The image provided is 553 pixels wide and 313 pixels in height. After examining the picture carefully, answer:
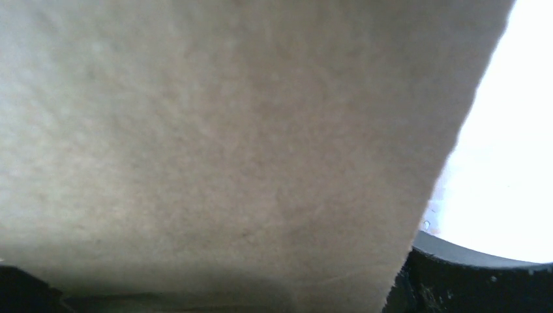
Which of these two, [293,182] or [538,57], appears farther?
[538,57]

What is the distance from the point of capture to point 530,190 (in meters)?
0.170

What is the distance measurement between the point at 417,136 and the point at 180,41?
0.040 m

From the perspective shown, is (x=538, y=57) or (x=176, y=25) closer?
(x=176, y=25)

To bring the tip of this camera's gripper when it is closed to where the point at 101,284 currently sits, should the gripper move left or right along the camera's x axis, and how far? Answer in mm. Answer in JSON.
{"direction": "left", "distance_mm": 33}

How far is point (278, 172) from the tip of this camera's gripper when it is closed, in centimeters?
10.2

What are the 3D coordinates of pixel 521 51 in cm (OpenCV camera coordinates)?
(17.0, -7.5, 19.4)

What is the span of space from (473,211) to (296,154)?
7.31 inches

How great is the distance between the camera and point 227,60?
0.039m

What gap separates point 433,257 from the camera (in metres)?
0.068

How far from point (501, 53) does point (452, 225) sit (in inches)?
5.07

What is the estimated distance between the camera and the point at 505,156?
0.594 feet

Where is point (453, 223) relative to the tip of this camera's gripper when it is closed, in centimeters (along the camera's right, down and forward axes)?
(12.1, 2.3, 3.5)

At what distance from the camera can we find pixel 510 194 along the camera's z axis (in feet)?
0.571

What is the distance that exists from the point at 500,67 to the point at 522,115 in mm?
40

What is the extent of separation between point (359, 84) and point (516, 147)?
0.197 metres

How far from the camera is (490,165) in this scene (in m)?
0.184

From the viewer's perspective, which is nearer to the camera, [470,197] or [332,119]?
[332,119]

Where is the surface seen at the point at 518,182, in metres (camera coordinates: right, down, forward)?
(0.151, 0.015, 0.174)

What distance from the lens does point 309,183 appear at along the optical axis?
0.051 meters

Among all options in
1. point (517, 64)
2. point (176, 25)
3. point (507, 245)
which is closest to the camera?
point (176, 25)

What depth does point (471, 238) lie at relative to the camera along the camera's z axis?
177 millimetres

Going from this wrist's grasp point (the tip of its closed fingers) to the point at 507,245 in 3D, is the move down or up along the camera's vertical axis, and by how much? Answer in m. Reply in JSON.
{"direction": "down", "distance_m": 0.032}

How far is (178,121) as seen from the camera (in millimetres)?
43

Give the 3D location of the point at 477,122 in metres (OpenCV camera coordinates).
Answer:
(0.140, -0.025, 0.194)

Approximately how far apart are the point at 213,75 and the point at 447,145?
41mm

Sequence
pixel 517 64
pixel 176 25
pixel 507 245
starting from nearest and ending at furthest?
1. pixel 176 25
2. pixel 507 245
3. pixel 517 64
